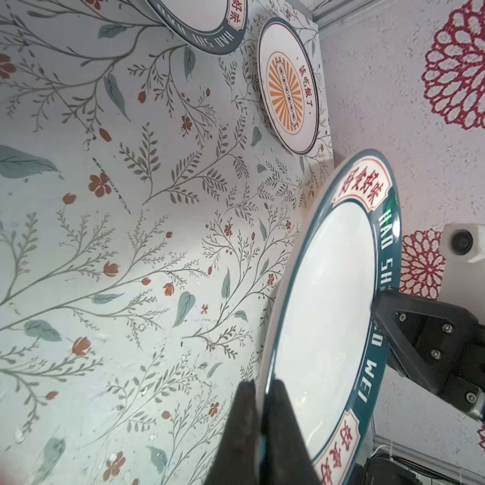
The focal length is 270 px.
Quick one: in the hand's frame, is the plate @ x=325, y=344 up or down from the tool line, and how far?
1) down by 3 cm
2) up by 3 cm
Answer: 1) down by 3 cm
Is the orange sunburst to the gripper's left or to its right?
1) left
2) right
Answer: 2) right
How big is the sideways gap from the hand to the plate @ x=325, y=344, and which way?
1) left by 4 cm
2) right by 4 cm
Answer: 2) right by 4 cm
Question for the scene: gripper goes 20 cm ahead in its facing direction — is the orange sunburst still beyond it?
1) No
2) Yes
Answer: 2) Yes
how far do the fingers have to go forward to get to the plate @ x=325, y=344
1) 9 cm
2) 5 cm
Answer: 2) 5 cm
